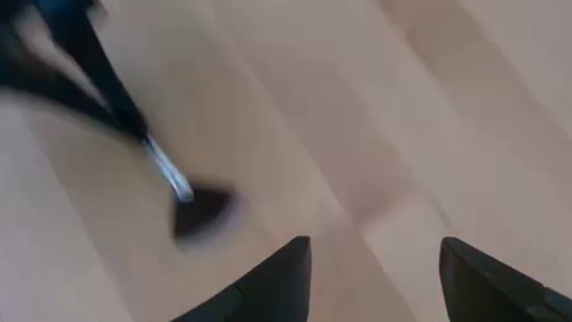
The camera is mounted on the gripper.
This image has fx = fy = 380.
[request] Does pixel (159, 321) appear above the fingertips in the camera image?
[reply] no
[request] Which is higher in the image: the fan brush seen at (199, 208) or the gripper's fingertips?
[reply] the fan brush seen at (199, 208)
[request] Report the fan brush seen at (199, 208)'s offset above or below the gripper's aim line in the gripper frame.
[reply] down: 3.2 cm
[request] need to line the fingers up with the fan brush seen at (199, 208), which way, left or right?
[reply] left
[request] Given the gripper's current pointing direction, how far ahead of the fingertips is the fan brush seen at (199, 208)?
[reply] 11.6 cm
